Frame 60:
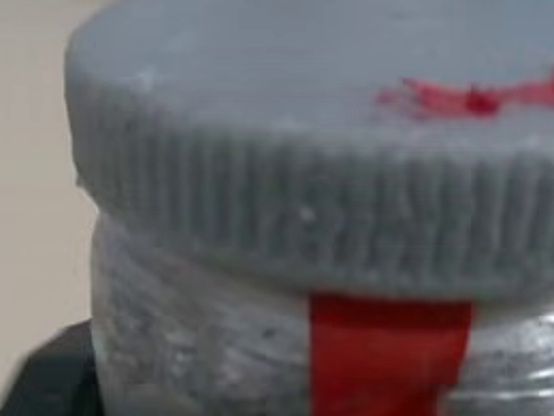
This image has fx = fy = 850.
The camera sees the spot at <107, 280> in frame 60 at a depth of 2.6in.
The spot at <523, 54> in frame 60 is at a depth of 2.6in.
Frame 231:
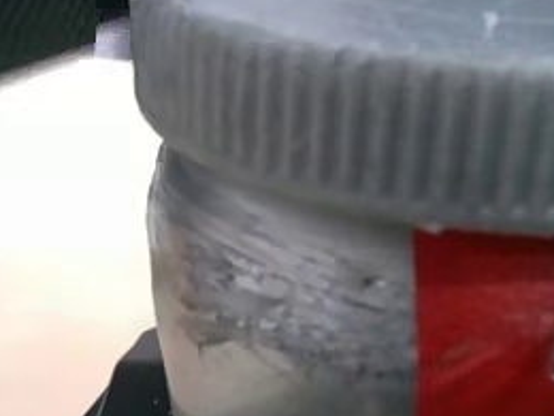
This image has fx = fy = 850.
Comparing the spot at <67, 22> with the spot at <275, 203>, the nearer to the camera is the spot at <275, 203>.
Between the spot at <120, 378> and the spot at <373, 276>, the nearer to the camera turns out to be the spot at <373, 276>.
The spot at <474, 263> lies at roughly 2.0in from the camera.
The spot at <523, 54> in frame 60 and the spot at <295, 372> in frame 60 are 1.2in apart.
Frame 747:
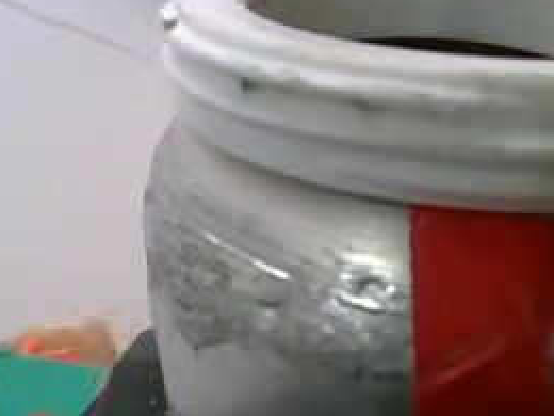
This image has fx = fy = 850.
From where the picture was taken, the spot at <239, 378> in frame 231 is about 2.2in away.
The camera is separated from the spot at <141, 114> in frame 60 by 2.2in.
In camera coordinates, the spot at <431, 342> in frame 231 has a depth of 2.0in.
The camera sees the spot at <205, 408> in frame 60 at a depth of 2.4in.
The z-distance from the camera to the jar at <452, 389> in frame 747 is 2.0in.
